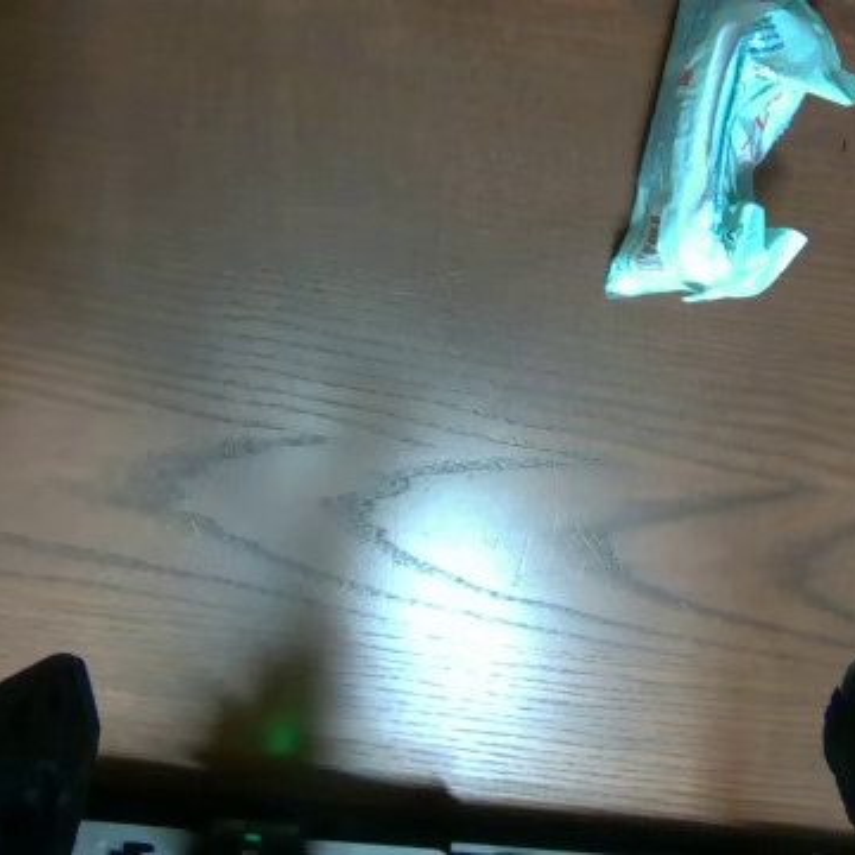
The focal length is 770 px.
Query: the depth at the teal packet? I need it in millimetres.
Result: Depth: 246 mm.
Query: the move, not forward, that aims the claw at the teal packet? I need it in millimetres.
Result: Move the gripper 95 mm to the right and 71 mm up.
